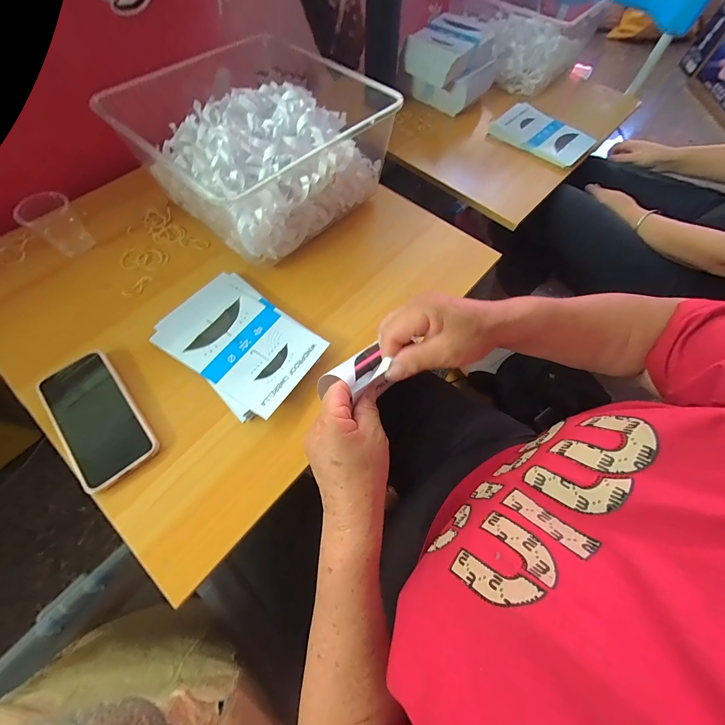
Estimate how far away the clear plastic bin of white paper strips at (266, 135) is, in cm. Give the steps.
Edges: (145, 75), (299, 248)
Real span across the view ≈ 34.2 cm
Span in pixels = sqrt((299 - 145)^2 + (248 - 75)^2) = 232 px
Focal length ≈ 320 px
Distance = focal length * real span / span in pixels = 320 * 34.2 / 232 = 47.2 cm
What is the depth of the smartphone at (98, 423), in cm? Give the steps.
Edges: (64, 367), (126, 473)
Real span across the view ≈ 13.8 cm
Span in pixels = sqrt((126 - 64)^2 + (473 - 367)^2) = 123 px
Distance = focal length * real span / span in pixels = 320 * 13.8 / 123 = 35.9 cm
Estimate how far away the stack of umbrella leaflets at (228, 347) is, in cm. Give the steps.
Edges: (186, 300), (292, 390)
Real span across the view ≈ 17.7 cm
Span in pixels = sqrt((292 - 186)^2 + (390 - 300)^2) = 139 px
Distance = focal length * real span / span in pixels = 320 * 17.7 / 139 = 40.7 cm
